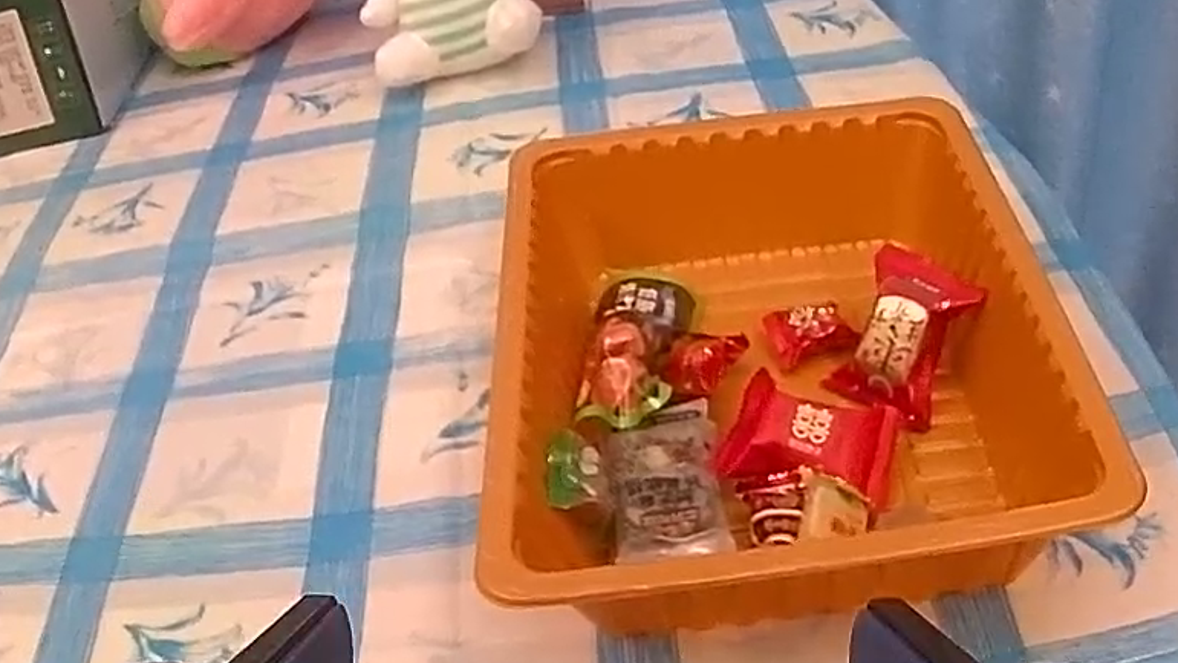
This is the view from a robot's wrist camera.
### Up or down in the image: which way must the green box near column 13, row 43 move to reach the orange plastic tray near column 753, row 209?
Down.

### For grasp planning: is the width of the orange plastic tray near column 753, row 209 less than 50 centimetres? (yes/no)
Yes.

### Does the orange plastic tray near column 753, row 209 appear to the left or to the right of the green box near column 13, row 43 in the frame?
Right.

